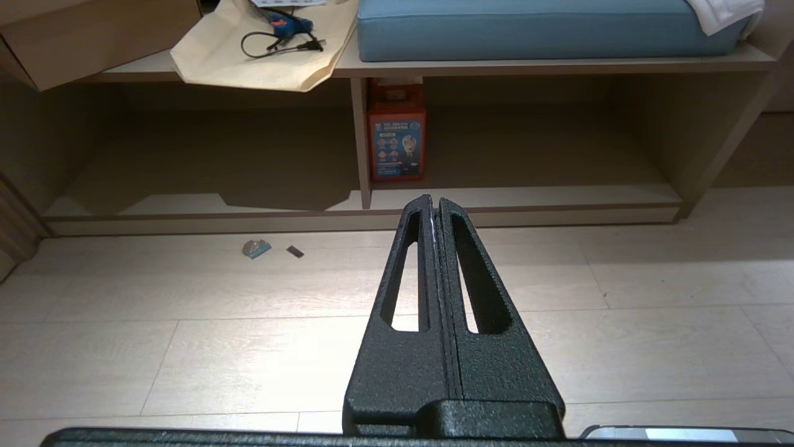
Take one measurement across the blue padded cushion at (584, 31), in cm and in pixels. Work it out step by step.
Actual size ≈ 77.2 cm
Opposite edges: (357, 31), (755, 31)
Apparent size = 755 - 357 = 398 px
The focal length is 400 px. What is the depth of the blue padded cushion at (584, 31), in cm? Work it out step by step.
Distance = focal length * actual size / apparent size = 400 * 77.2 / 398 = 77.6 cm
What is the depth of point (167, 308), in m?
0.870
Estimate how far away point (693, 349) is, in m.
0.801
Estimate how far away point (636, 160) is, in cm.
110.8
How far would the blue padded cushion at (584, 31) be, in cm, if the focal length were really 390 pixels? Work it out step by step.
Distance = focal length * actual size / apparent size = 390 * 77.2 / 398 = 75.6 cm
